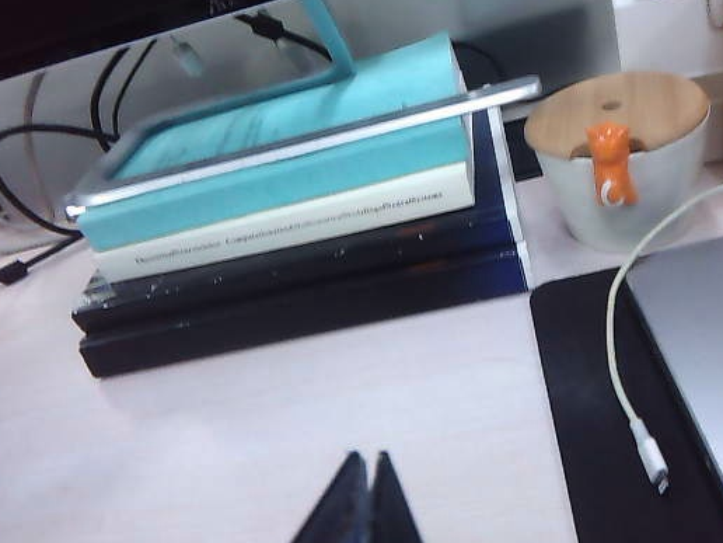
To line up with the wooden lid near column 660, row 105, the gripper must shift right.
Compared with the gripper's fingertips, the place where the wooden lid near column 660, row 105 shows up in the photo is higher.
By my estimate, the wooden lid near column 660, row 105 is 14 inches from the camera.
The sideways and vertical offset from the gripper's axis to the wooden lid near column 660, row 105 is 5 inches right and 2 inches down.
